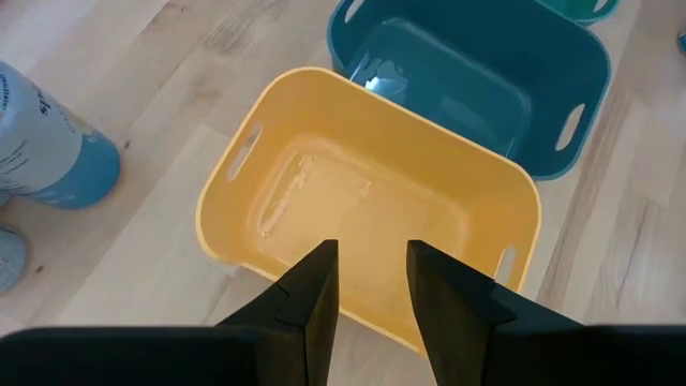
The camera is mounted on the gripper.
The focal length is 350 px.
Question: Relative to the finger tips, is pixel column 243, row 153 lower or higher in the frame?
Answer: higher

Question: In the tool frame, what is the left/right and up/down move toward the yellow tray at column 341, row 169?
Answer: 0.6in left, 1.1in down

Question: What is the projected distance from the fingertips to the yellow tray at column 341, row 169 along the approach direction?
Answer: 7.8in

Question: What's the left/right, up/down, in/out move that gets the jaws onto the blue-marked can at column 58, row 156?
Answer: 7.3in left, 0.3in up, 4.2in forward

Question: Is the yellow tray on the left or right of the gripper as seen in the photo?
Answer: left

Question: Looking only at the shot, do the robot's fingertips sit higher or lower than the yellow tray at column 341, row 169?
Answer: lower

